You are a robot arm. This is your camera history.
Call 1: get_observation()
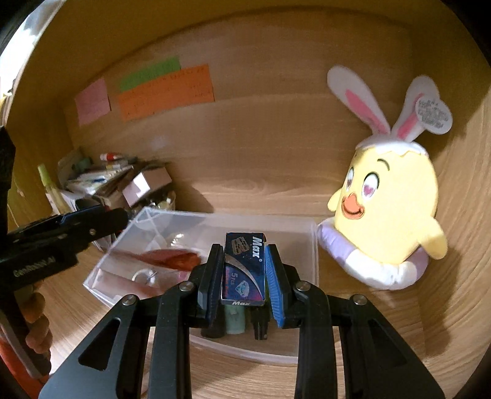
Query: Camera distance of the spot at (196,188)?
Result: about 14.3 inches
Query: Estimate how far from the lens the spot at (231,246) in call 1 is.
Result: about 4.9 inches
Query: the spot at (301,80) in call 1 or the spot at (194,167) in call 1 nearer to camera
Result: the spot at (301,80) in call 1
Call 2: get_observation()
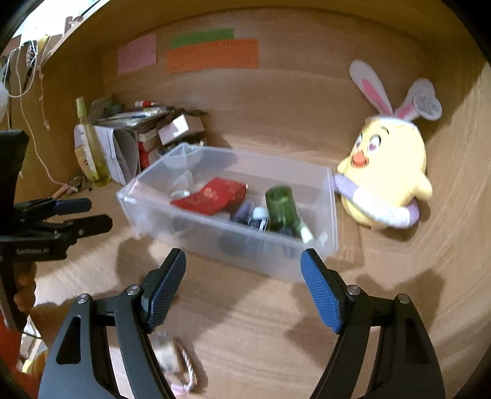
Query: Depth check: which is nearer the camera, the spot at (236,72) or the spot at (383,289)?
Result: the spot at (383,289)
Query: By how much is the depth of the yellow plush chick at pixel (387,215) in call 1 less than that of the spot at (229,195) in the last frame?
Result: 5.0 inches
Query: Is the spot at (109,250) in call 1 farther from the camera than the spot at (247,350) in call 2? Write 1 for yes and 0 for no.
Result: 1
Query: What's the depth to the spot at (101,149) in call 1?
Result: about 14.1 inches
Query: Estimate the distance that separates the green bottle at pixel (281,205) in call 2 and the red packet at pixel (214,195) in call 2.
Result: about 3.8 inches
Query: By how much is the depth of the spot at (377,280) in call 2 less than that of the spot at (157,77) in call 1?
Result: 2.2 inches
